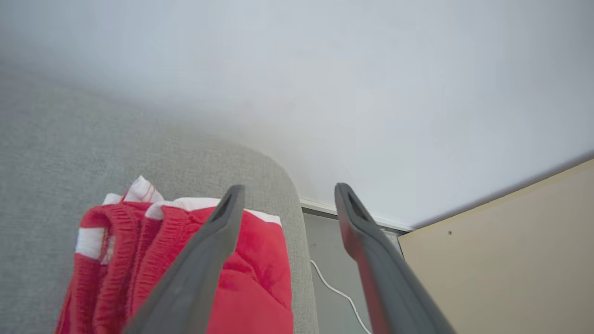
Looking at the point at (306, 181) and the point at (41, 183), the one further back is the point at (306, 181).
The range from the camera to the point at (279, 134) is 41.4 cm.
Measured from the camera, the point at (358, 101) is 37.7 cm away.
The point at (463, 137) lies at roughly 46.6 cm from the camera.
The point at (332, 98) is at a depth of 36.9 cm.
